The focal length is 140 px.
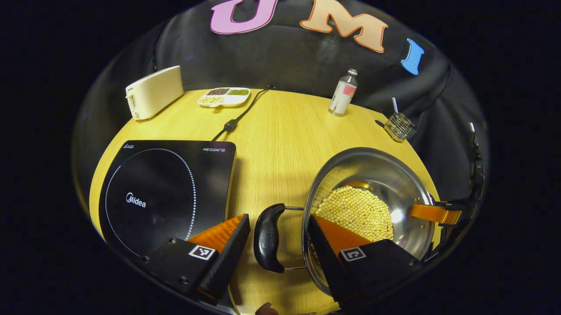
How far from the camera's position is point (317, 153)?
0.276 m

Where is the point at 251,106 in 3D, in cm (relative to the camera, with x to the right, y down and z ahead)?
(-8.6, -17.8, 36.9)

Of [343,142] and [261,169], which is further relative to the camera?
[343,142]

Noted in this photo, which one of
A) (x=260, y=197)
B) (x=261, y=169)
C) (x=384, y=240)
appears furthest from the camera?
(x=261, y=169)

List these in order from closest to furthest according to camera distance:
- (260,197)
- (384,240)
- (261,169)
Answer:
(384,240) → (260,197) → (261,169)

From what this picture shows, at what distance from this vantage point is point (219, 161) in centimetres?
16.5

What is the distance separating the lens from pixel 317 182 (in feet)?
0.418

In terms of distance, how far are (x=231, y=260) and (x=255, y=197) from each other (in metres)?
0.123

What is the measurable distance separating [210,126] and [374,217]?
391mm

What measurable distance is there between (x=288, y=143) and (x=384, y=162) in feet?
0.620

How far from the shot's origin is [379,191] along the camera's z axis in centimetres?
20.0

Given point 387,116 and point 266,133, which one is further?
point 387,116

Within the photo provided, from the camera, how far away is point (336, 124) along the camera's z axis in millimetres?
372

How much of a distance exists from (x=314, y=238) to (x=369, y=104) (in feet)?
2.298

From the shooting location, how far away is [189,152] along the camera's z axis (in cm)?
16.7

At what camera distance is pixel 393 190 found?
0.190 m

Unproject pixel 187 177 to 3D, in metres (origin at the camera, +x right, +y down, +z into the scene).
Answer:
(-0.114, 0.023, 0.143)

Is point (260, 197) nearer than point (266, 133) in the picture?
Yes

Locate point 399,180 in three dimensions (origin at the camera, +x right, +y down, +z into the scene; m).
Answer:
(0.214, 0.041, 0.185)

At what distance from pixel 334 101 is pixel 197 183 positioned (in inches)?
17.24

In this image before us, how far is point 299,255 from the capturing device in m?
0.143

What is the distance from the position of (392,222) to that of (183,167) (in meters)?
0.341

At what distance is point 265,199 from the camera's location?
0.195 metres
